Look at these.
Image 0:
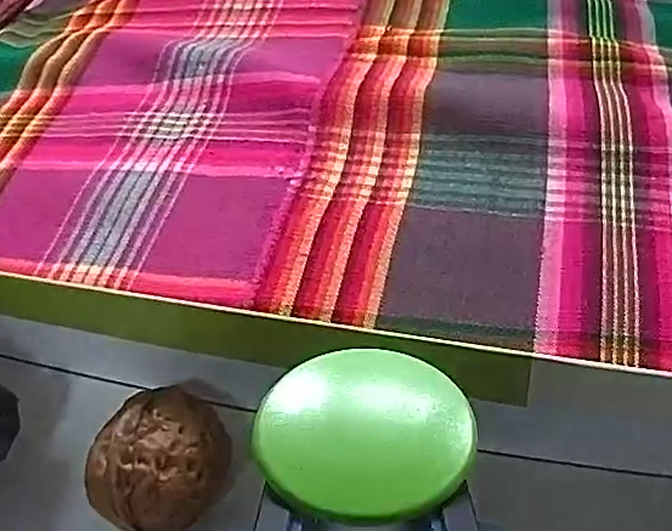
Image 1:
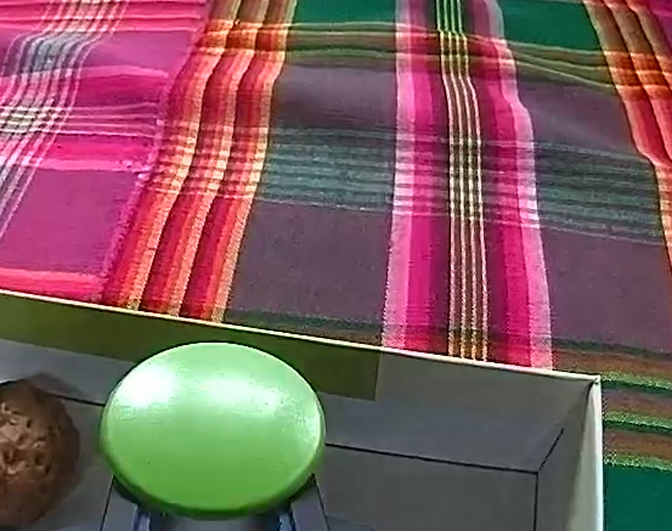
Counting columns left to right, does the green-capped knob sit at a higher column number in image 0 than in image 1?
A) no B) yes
B) yes
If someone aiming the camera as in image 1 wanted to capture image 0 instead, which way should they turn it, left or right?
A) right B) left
B) left
